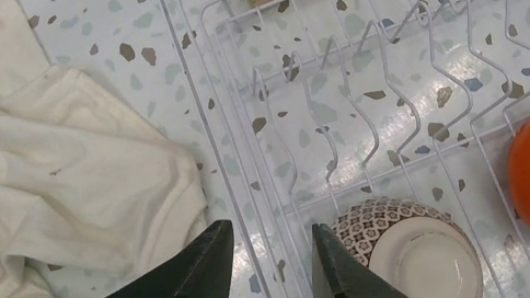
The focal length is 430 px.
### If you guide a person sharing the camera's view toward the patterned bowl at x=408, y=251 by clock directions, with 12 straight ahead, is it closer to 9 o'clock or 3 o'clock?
3 o'clock

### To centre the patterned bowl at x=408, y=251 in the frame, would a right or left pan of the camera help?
right

